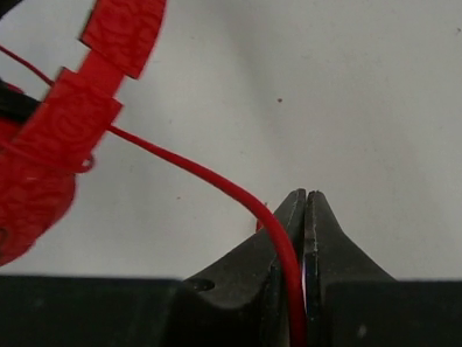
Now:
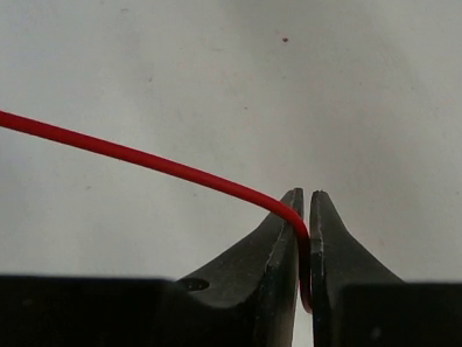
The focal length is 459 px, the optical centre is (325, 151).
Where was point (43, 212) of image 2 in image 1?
[79, 217]
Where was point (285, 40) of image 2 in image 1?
[279, 100]
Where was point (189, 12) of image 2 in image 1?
[207, 69]
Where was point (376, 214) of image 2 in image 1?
hidden
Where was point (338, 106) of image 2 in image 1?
[314, 159]
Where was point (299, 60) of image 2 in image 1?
[288, 118]
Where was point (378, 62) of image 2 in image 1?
[350, 126]
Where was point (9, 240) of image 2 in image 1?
[52, 236]
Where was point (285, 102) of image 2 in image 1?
[273, 151]
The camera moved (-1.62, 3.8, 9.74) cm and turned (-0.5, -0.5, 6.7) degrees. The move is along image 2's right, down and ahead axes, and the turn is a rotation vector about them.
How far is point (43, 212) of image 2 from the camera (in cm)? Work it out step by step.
Same point in image 1: (79, 217)
Lens distortion: small
With the camera's turn undone = (79, 217) rotated by (0.5, 0.5, -6.7) degrees = (94, 240)
Parallax in x = 94 − 43 = 51 px
Pixels from centre = 94 − 325 = -231 px
Depth = (focal length × move right − pixels from centre × move ahead) / parallax = (459 × (-1.62) − (-231) × 9.74) / 51 = (-743.58 − (-2249.94)) / 51 = 1506.36 / 51 = 29.5 cm
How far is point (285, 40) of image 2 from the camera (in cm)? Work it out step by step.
Same point in image 1: (279, 100)
Lens distortion: small
With the camera's turn undone = (279, 100) rotated by (0.5, 0.5, -6.7) degrees = (277, 101)
Parallax in y = 101 − 40 = 61 px
Pixels from centre = 101 − 151 = -50 px
Depth = (focal length × move down − pixels from centre × move ahead) / parallax = (459 × 3.8 − (-50) × 9.74) / 61 = (1744.2 − (-487)) / 61 = 2231.2 / 61 = 36.6 cm
